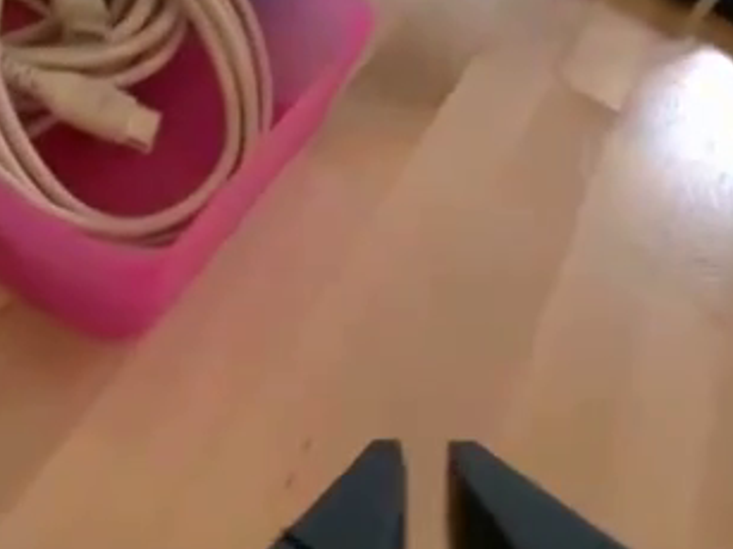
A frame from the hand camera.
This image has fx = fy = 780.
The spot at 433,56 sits 45.3 centimetres from the camera.
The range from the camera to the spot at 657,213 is 43.9 centimetres.
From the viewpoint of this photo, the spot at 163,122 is 34.8 centimetres away.
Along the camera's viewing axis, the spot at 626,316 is 38.3 centimetres out.
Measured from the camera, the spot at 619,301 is 38.7 centimetres away.
